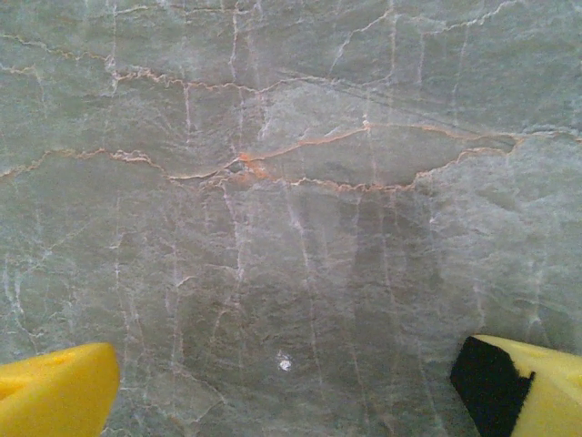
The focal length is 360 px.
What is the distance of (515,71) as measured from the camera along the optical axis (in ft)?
0.292

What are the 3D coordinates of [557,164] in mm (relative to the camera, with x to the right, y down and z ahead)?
(66, -13, 86)

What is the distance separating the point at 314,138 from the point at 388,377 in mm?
69

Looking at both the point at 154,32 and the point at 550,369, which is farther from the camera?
the point at 154,32

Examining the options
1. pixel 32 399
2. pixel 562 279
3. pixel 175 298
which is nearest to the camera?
pixel 32 399

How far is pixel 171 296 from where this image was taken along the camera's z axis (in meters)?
0.113

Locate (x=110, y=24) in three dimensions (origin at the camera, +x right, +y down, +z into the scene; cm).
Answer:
(-6.0, -6.6, 12.0)

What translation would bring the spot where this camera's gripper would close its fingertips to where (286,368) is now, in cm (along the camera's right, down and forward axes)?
(-0.1, 0.9, 1.0)

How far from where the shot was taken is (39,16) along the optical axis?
12.8cm

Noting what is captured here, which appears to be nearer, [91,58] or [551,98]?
[551,98]

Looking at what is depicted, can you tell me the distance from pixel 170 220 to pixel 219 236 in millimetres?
18

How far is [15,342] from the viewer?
130 mm

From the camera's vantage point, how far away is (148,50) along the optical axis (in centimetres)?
11.6

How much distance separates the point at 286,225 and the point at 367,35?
57 mm

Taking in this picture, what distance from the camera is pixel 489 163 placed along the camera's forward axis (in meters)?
0.090

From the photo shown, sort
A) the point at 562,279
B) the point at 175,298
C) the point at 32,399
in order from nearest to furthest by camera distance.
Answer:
the point at 32,399
the point at 562,279
the point at 175,298

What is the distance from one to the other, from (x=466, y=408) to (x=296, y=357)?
0.046 meters

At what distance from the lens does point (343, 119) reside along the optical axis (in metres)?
0.100

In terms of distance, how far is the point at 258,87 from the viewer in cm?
10.6

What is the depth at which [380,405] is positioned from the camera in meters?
0.097

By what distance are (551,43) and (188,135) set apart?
0.329ft

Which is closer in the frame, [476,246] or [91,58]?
[476,246]

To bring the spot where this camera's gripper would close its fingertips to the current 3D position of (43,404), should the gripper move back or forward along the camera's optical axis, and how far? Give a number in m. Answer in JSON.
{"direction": "back", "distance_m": 0.025}

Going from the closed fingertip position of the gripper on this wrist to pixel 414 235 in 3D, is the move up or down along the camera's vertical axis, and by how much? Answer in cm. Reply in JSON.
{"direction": "up", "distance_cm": 3.0}

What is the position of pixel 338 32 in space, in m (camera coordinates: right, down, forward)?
(0.015, -0.053, 0.100)

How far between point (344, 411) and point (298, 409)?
0.043 ft

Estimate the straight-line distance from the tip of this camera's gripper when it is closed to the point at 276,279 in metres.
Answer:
0.021
